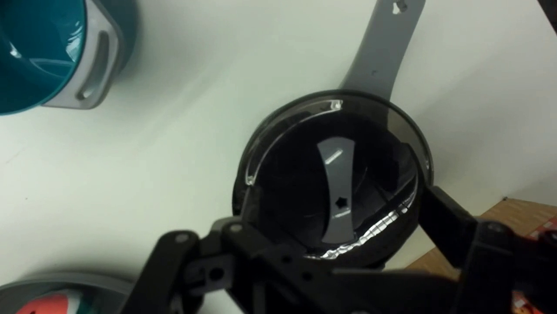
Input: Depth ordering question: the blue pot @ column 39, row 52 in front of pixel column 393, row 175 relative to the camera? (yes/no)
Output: No
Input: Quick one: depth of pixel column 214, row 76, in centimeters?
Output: 24.4 cm
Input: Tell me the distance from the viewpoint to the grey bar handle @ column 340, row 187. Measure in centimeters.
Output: 16.9 cm
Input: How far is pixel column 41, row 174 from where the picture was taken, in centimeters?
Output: 26.2 cm
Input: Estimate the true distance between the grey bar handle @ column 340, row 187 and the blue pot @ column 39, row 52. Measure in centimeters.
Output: 23.5 cm
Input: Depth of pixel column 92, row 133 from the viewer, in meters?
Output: 0.254 m
